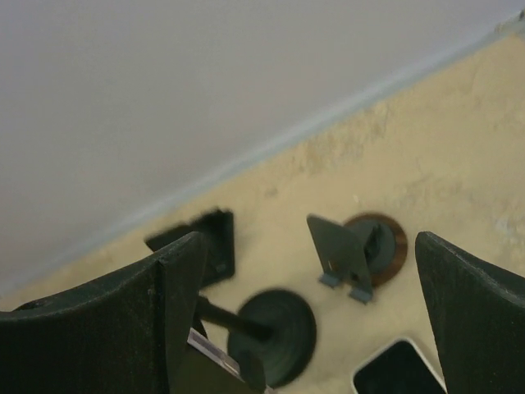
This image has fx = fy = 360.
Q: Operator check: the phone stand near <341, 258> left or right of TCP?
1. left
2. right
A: 2
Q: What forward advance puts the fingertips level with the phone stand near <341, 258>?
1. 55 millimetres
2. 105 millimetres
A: 2
